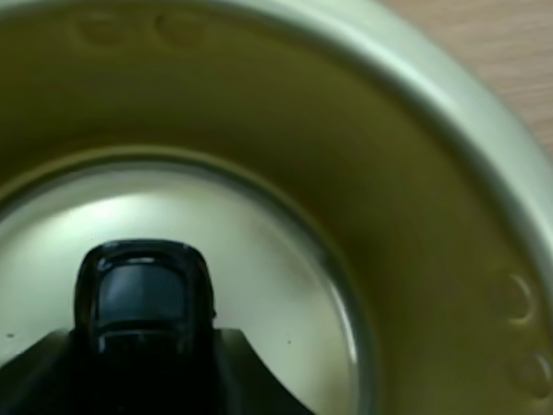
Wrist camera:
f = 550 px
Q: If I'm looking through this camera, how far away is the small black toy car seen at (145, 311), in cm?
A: 10.5 cm
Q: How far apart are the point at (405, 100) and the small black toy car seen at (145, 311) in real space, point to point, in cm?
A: 6.3 cm
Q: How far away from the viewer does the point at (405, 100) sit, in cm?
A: 10.5 cm
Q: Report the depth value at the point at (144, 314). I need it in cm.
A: 10.4 cm
